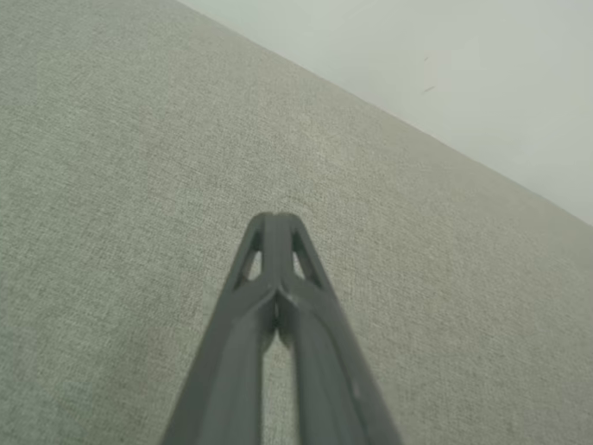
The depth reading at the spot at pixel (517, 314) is 0.29 m.
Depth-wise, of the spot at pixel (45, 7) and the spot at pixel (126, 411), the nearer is the spot at pixel (126, 411).
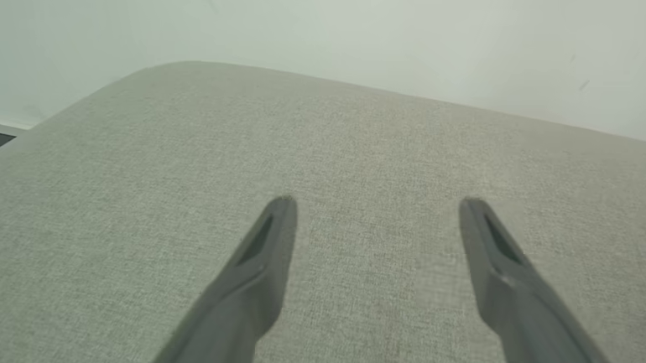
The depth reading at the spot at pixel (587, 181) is 0.31 m.
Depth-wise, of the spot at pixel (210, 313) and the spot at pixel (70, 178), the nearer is the spot at pixel (210, 313).
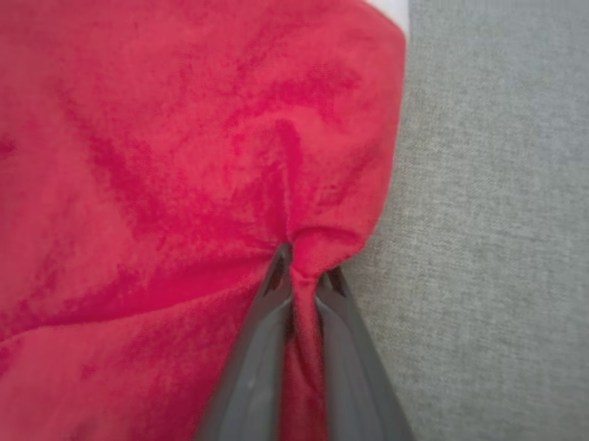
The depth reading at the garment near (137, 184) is 0.11 m.
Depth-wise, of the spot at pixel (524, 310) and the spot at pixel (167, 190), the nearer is the spot at pixel (524, 310).
